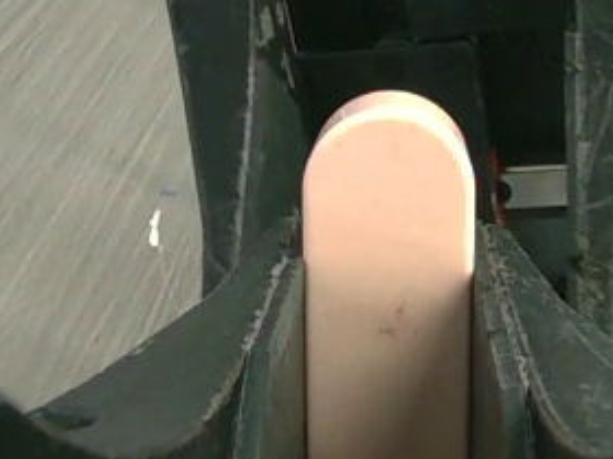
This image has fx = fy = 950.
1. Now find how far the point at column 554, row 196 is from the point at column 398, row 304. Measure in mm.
About 104mm apart.
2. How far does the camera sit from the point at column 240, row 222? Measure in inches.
Roughly 6.7in.
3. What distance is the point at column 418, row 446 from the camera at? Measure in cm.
Roughly 11.9cm from the viewpoint.
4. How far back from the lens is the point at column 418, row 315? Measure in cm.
Maybe 11.7cm.
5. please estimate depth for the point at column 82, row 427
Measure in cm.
Looks like 7.5cm.
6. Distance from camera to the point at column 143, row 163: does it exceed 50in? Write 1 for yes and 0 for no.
0
